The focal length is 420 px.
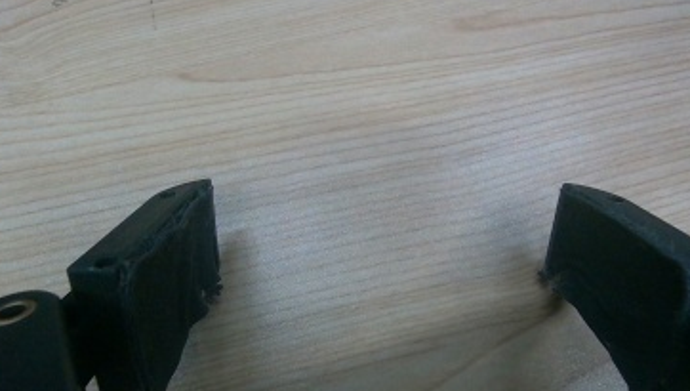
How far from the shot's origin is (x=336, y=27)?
0.462 ft

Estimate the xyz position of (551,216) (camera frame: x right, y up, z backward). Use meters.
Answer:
(0.057, -0.006, -0.113)

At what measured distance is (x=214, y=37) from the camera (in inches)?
5.44

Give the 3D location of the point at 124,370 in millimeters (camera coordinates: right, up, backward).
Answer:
(-33, -26, -61)

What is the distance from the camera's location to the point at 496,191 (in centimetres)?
11.5

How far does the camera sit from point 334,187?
11.5 centimetres

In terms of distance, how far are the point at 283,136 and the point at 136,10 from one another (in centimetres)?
7.5

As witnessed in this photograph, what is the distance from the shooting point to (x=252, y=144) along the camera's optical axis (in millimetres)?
121

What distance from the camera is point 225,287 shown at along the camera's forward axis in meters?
0.104

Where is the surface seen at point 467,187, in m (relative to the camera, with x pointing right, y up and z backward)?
(0.034, 0.002, -0.116)

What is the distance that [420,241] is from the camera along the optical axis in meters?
0.109

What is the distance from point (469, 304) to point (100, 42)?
141 mm

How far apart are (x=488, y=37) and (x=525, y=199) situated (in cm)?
6.0

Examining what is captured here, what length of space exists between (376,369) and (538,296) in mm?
45

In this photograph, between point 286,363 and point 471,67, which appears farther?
point 471,67

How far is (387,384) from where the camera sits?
0.313 ft

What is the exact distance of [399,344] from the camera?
0.099m

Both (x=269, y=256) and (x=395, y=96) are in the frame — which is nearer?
(x=269, y=256)

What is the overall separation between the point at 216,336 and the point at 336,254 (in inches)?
1.38

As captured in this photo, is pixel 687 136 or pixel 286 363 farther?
pixel 687 136

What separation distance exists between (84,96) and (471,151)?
4.70 inches
